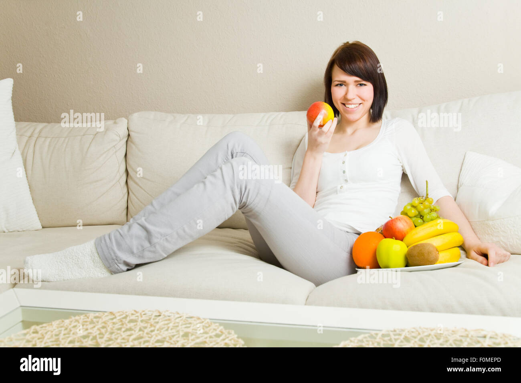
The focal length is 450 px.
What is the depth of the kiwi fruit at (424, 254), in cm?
122.9
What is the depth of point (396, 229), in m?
1.32
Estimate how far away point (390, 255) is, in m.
1.26
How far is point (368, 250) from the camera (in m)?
1.34
